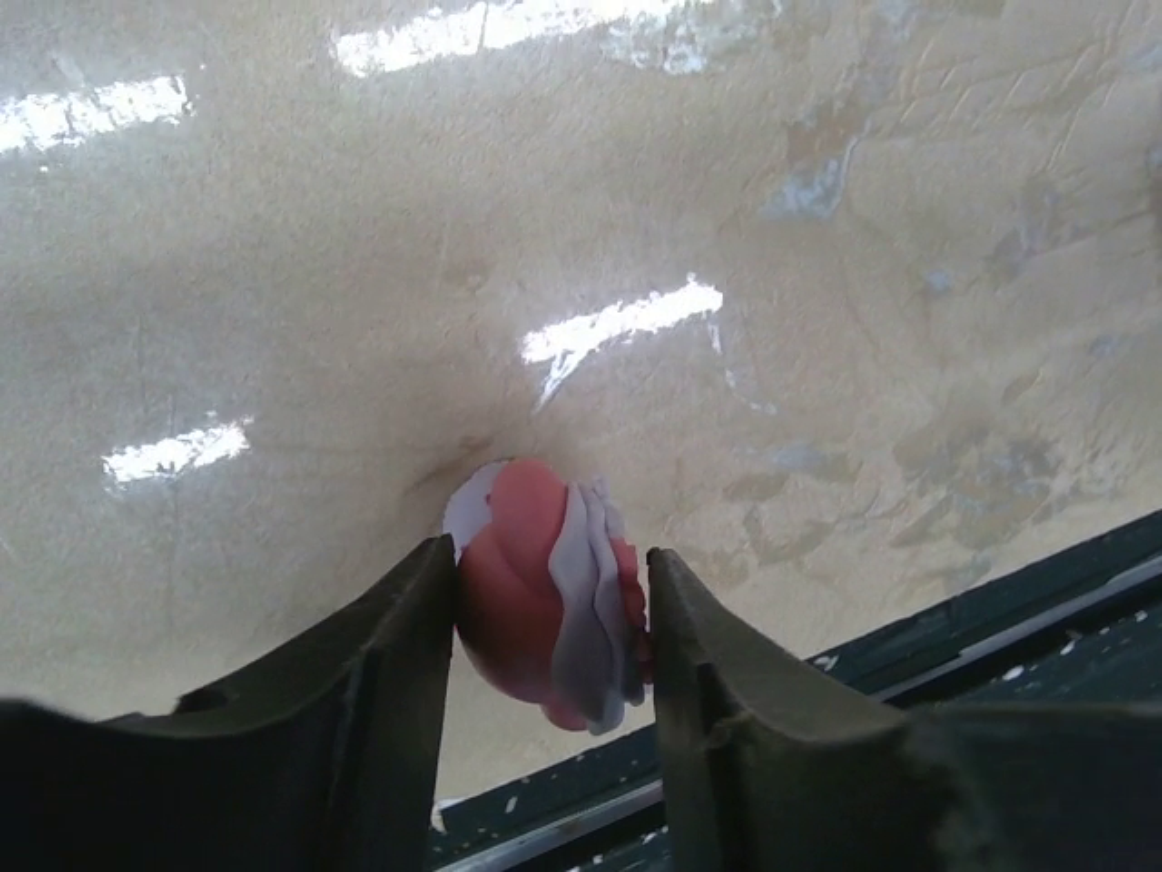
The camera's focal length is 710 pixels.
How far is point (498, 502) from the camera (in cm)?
13.2
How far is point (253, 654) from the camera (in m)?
0.17
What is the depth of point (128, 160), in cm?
13.1
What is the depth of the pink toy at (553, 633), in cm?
13.4
